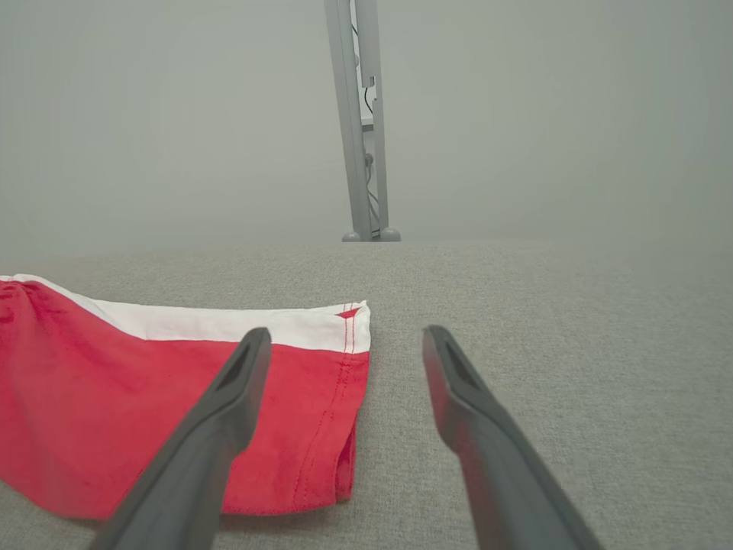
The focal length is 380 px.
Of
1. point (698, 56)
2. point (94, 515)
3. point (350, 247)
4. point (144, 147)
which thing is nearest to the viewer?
point (94, 515)

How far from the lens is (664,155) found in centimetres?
63.7

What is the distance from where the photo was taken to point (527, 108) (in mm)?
623

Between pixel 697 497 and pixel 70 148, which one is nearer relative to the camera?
pixel 697 497

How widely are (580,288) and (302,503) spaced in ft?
0.894

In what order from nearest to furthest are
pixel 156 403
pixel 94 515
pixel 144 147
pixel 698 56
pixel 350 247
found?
pixel 94 515 → pixel 156 403 → pixel 350 247 → pixel 698 56 → pixel 144 147

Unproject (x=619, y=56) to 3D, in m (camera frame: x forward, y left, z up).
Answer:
(0.567, -0.373, 0.323)

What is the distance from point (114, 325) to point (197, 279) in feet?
0.379

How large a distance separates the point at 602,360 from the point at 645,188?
575 mm

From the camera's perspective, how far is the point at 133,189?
757mm

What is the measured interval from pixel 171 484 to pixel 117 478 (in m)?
0.141

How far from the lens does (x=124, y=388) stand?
0.212 meters

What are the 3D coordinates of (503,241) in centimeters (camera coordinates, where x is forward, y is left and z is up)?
(40.9, -14.4, 3.6)

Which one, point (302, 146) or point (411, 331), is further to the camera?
point (302, 146)

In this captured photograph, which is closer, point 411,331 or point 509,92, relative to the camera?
point 411,331

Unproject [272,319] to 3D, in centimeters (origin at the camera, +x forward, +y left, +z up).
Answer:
(26.7, 6.8, -3.2)

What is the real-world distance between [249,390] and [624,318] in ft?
0.950

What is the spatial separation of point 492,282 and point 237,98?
55.8 cm

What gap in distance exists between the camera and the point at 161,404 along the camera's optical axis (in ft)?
0.651

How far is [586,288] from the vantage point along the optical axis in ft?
1.046

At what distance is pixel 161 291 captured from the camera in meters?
0.359

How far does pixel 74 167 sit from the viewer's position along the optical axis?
0.741 metres

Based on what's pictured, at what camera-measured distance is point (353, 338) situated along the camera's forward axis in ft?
0.805
